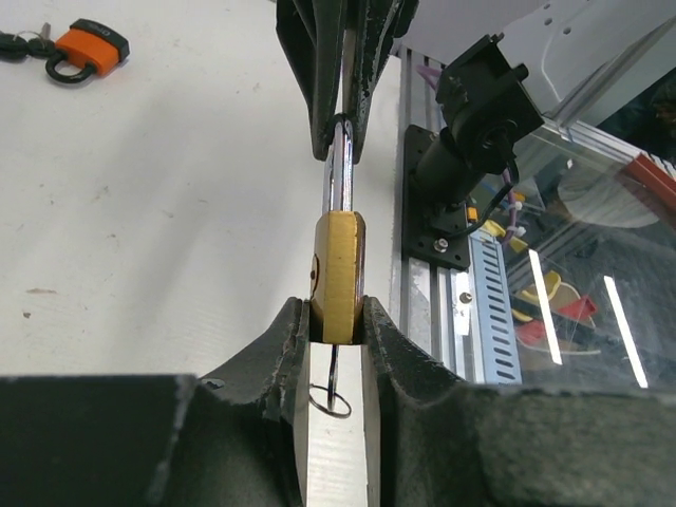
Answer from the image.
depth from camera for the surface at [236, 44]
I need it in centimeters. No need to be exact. 47 cm
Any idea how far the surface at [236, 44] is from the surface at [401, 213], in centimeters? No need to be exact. 27 cm
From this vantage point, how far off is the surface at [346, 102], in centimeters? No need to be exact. 14 cm
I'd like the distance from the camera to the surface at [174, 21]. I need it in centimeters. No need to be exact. 45 cm
